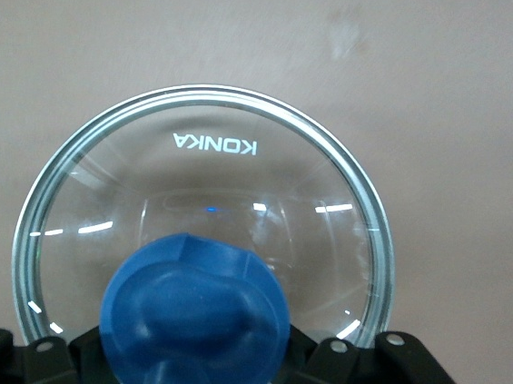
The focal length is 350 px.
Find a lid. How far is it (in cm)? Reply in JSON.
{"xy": [221, 163], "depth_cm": 21.4}
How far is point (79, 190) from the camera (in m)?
0.208
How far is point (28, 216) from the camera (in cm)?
16.1
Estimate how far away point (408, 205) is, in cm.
23.9
